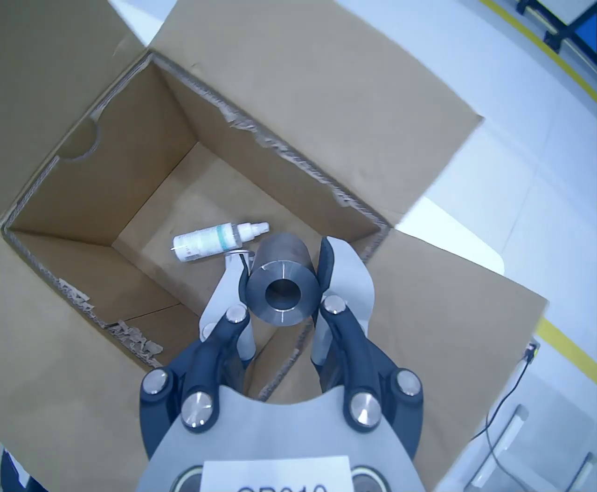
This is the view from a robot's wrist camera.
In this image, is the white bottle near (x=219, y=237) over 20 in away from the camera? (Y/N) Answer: N.
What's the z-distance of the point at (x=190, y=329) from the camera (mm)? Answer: That's 300 mm.
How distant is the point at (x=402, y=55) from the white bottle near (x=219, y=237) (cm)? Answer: Approximately 28.5 cm.
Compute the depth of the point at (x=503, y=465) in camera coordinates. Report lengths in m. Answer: Roughly 0.930 m from the viewpoint.
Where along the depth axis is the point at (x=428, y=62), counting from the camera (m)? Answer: I'd estimate 1.133 m.
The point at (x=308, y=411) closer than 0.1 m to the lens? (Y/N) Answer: Y.
